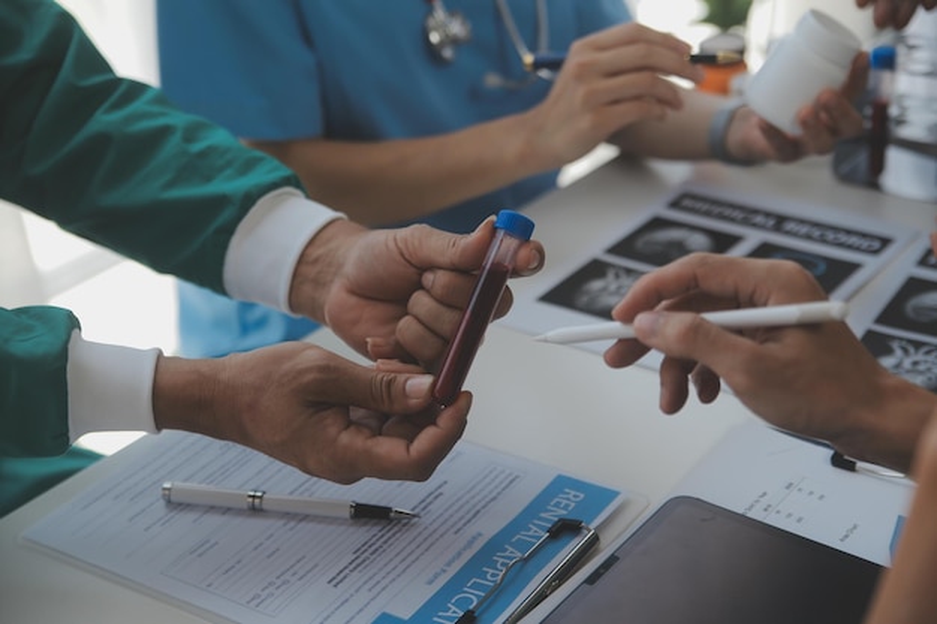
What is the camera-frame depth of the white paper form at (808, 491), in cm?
80.9
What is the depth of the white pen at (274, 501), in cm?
81.3
